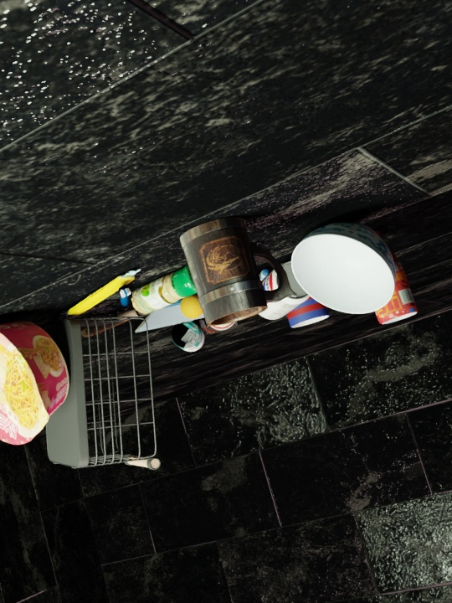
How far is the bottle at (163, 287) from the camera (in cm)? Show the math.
Edges: (132, 306), (192, 279)
Physical span ≈ 9.1 cm
Span in pixels = √((192 − 132)² + (306 − 279)²) = 66 px
Focal length ≈ 770 px
Depth = focal length × physical span ÷ span in pixels = 770 × 9.1 ÷ 66 = 106.2 cm
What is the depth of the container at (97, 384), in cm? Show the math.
Edges: (99, 318), (99, 466)
Physical span ≈ 22.2 cm
Span in pixels = 466 − 318 = 148 px
Depth = focal length × physical span ÷ span in pixels = 770 × 22.2 ÷ 148 = 115.5 cm
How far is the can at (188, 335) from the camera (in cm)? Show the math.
Edges: (171, 336), (205, 336)
Physical span ≈ 6.7 cm
Span in pixels = 205 − 171 = 34 px
Depth = focal length × physical span ÷ span in pixels = 770 × 6.7 ÷ 34 = 151.7 cm
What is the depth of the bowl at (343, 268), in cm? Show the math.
Edges: (291, 268), (394, 268)
Physical span ≈ 14.3 cm
Span in pixels = 394 − 291 = 103 px
Depth = focal length × physical span ÷ span in pixels = 770 × 14.3 ÷ 103 = 106.9 cm
